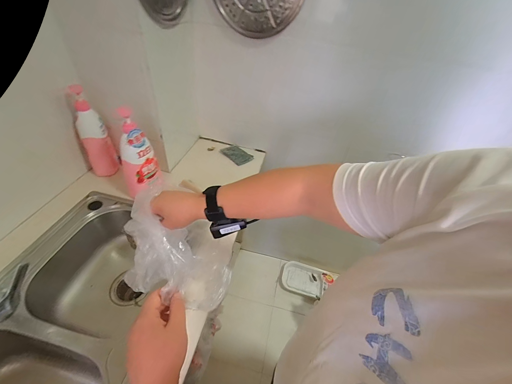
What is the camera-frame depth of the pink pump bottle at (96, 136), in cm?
71.9
